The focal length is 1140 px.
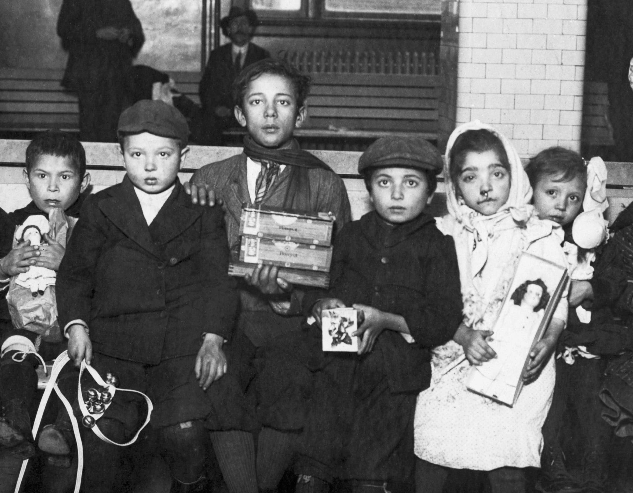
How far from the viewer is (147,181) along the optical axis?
3.56m

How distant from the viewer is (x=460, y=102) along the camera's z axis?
21.3 feet

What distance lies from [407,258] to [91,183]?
61.6 inches

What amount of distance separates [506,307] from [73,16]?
22.4 ft

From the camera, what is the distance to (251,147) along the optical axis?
3.72 meters

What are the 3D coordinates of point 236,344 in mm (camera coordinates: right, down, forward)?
(-255, 311, 3649)

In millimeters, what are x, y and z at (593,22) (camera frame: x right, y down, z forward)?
(2512, -2028, 10351)

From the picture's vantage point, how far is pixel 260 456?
348 centimetres

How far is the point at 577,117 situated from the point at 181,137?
141 inches

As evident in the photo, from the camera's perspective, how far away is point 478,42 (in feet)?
21.1

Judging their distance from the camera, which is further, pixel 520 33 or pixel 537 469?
pixel 520 33

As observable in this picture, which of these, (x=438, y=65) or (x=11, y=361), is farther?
(x=438, y=65)

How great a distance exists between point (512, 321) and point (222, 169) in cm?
111

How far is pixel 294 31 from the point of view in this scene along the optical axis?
10985 mm

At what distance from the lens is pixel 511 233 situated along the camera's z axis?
11.5ft

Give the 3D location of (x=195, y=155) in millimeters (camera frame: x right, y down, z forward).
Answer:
(-526, -392, 4913)

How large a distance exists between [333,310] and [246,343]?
0.51 m

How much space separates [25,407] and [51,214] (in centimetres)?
66

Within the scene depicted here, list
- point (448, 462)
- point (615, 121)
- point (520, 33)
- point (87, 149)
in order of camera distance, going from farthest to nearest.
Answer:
point (615, 121) → point (520, 33) → point (87, 149) → point (448, 462)

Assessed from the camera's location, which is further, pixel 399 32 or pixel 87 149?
pixel 399 32

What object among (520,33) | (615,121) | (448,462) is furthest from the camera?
(615,121)

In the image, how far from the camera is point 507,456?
3392 millimetres

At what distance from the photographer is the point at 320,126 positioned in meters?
9.94
